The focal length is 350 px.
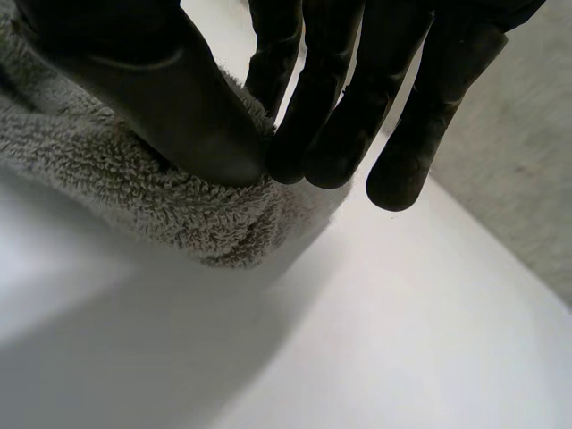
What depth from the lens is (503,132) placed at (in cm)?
56.9

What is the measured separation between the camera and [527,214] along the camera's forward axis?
0.583 metres

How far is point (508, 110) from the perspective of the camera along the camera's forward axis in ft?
1.828

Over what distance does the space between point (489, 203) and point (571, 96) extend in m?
0.193

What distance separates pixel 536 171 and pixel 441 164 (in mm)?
142

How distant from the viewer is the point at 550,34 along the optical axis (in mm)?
507

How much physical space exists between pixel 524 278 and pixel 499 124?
0.253m

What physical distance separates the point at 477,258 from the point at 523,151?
201 mm

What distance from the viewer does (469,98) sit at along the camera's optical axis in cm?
57.9

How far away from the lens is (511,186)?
1.916 feet

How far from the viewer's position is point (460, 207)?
61.3cm

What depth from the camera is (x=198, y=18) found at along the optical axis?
1.777 ft

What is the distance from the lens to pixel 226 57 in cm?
52.5

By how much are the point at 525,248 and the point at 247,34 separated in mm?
601

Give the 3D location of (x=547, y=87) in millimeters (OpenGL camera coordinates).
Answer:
(399, 188, -525)

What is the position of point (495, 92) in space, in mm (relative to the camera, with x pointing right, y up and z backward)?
(341, 191, -559)

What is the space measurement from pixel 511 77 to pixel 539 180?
6.74 inches

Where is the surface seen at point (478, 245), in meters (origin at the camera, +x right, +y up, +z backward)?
(0.307, -0.053, -0.548)
